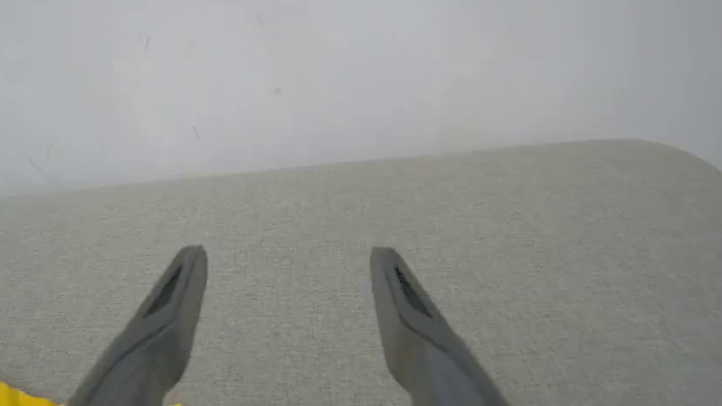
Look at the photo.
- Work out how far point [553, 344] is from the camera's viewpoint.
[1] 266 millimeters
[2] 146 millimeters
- 1
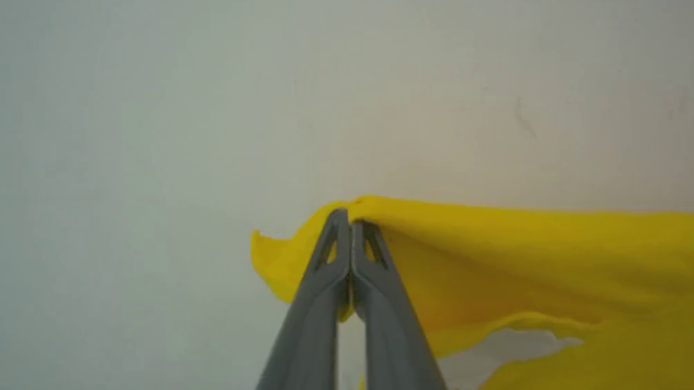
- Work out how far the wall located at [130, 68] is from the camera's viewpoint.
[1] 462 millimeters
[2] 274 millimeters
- 2
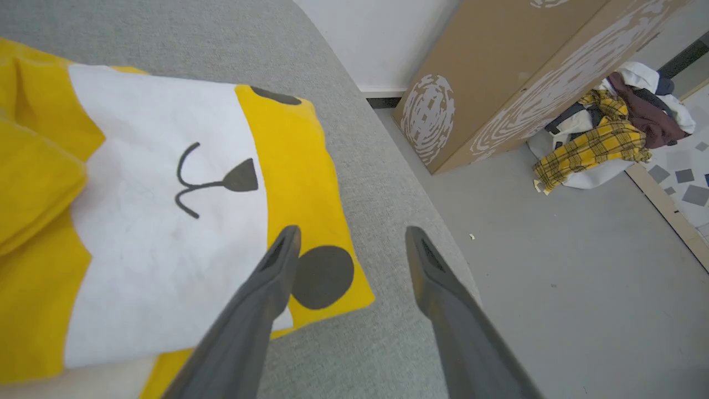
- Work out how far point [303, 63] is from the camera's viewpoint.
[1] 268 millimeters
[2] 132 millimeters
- 1
